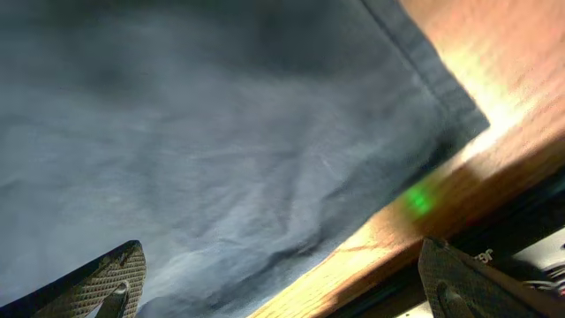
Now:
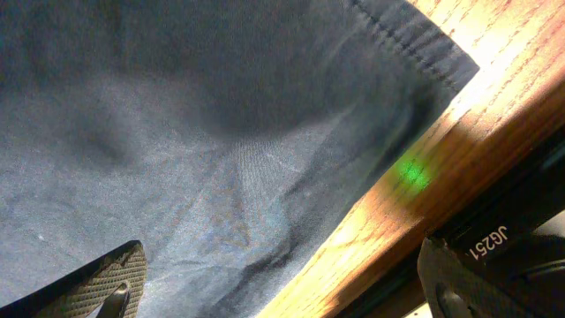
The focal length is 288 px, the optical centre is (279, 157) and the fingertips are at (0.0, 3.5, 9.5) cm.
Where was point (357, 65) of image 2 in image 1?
[405, 108]
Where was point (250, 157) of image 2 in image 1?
[310, 162]
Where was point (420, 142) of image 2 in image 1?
[434, 174]
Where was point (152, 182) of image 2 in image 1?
[220, 168]
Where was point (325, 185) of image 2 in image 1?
[357, 194]
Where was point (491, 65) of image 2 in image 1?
[498, 125]
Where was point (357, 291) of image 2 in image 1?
[356, 293]
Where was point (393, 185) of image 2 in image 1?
[403, 206]
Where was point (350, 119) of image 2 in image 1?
[389, 147]
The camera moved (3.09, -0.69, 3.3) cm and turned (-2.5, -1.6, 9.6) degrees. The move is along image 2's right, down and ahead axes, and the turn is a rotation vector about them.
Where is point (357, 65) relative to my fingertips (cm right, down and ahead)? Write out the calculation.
Same point in image 1: (405, 108)
Lens distortion: small
With the camera's turn undone = (405, 108) rotated by (2.5, 1.6, -9.6) degrees = (405, 73)
Shift in x = 405 − 357 = 48 px
Pixels from centre = 405 − 279 = 126 px
Depth = (focal length × move right − pixels from centre × move ahead) / shift = (288 × 3.09 − 126 × 3.3) / 48 = (889.92 − 415.8) / 48 = 474.12 / 48 = 9.9 cm
Right of the camera = (x − centre x) × depth / focal length = (357 − 279) × 9.9 / 288 = 2.7 cm
Down from the camera = (y − centre y) × depth / focal length = (65 − 157) × 9.9 / 288 = -3.2 cm
From the fingertips = (right, down, depth) − fingertips = (2.7, -3.2, 9.9) − (0.0, 3.5, 9.5) = (2.7, -6.7, 0.4) cm
Between the fingers? no
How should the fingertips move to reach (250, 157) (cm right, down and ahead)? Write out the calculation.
Same point in image 1: (310, 162)
Lens distortion: small
With the camera's turn undone = (310, 162) rotated by (2.5, 1.6, -9.6) degrees = (317, 144)
Shift in x = 317 − 250 = 67 px
Pixels from centre = 317 − 279 = 38 px
Depth = (focal length × move right − pixels from centre × move ahead) / shift = (288 × 3.09 − 38 × 3.3) / 67 = (889.92 − 125.4) / 67 = 764.52 / 67 = 11.4 cm
Right of the camera = (x − centre x) × depth / focal length = (250 − 279) × 11.4 / 288 = -1.1 cm
Down from the camera = (y − centre y) × depth / focal length = (157 − 157) × 11.4 / 288 = 0.0 cm
From the fingertips = (right, down, depth) − fingertips = (-1.1, 0.0, 11.4) − (0.0, 3.5, 9.5) = (-1.1, -3.5, 1.9) cm
Between the fingers? no
